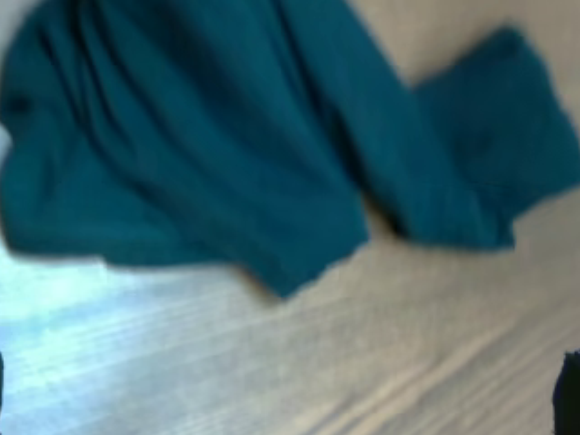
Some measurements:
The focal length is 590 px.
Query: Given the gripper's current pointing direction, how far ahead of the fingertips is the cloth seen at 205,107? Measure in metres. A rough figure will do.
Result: ~0.22 m
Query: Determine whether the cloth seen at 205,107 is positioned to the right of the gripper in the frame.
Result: no
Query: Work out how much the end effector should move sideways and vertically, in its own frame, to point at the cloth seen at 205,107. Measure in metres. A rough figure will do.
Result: 0.04 m left, then 0.04 m down
